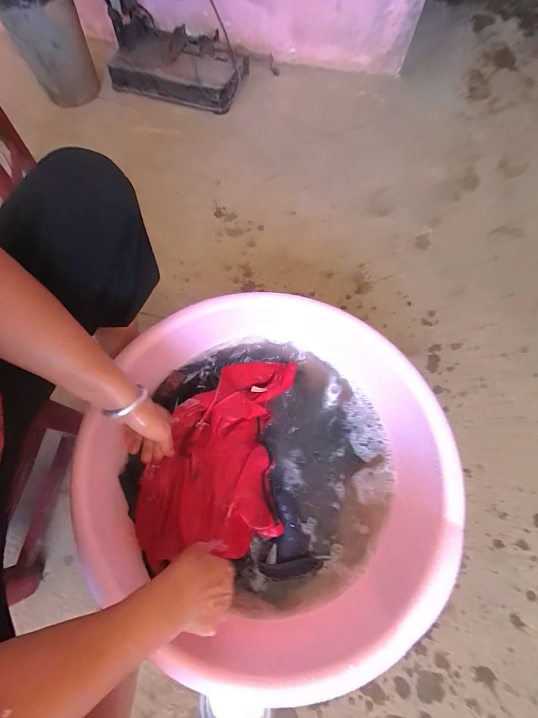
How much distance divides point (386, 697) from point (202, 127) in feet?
4.988

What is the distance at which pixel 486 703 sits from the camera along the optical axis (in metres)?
0.517

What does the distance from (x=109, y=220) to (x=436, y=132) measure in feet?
4.314

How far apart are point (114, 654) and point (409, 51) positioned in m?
1.811

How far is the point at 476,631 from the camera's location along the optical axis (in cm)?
55.7

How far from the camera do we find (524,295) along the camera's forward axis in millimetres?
875

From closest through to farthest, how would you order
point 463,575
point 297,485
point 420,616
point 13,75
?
point 420,616 → point 297,485 → point 463,575 → point 13,75

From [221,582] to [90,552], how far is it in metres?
0.186

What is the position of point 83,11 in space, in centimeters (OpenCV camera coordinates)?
(-62.9, -113.9, 100.8)

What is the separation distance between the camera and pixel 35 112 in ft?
3.992

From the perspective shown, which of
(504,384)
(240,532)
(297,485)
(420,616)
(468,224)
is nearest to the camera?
(420,616)

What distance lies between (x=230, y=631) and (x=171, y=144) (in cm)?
128.0

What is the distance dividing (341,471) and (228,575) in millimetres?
270

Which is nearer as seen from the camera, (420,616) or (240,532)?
(420,616)

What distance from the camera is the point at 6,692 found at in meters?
0.187

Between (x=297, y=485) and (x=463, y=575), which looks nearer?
(x=297, y=485)

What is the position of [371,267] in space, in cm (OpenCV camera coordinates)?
(25.5, -23.3, 84.8)

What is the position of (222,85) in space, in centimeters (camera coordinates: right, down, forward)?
(-16.0, -83.8, 98.1)

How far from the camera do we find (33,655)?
0.698 feet

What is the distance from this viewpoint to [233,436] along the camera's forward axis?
0.534m

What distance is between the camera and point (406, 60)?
4.117 ft

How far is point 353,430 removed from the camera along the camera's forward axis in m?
0.584

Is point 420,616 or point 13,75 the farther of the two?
point 13,75
